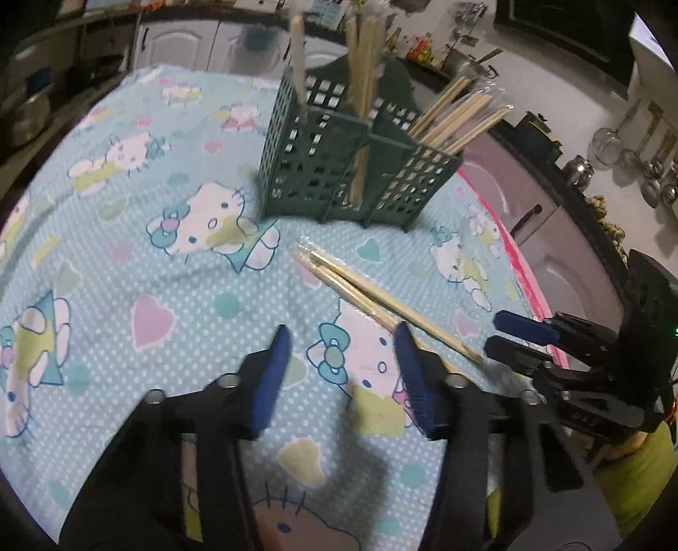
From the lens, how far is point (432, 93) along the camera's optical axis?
0.745 metres

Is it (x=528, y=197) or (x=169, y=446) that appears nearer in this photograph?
(x=169, y=446)

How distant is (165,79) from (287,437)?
2.020ft

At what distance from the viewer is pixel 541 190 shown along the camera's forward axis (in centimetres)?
45.5

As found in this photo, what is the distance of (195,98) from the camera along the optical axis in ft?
1.047

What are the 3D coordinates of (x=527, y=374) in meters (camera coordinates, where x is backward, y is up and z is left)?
(-0.131, -0.070, -0.127)

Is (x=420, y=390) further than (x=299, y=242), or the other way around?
(x=299, y=242)

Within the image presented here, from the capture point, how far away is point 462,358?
0.211 meters

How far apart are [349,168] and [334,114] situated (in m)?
0.057

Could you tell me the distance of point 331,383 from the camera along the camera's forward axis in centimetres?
15.6

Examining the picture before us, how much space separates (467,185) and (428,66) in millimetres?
741

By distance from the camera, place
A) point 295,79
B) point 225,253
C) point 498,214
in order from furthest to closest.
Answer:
point 498,214 > point 225,253 > point 295,79

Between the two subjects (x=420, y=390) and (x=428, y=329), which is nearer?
(x=420, y=390)

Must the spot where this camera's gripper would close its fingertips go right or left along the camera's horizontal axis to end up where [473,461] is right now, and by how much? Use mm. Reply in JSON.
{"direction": "right", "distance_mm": 32}

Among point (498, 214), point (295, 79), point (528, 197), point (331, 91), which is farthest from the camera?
point (498, 214)

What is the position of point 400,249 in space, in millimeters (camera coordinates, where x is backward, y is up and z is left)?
(-267, 22, -64)

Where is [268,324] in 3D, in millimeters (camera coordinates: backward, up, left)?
(-164, -36, 46)

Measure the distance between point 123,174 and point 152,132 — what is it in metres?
0.095

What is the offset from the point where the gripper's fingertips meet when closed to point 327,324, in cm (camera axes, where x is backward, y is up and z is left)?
(-5.1, -0.3, 0.8)

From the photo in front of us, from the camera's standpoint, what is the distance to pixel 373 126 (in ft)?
0.789

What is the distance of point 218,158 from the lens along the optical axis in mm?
245

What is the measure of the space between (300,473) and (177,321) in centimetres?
11.7

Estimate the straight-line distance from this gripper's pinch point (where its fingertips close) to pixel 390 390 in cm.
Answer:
7.2

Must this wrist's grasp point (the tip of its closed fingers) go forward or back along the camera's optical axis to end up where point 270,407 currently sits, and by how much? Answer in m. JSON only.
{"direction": "back", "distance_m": 0.053}

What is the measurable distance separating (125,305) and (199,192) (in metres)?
0.124

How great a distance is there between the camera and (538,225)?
1.544 ft

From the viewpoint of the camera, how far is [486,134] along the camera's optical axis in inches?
22.66
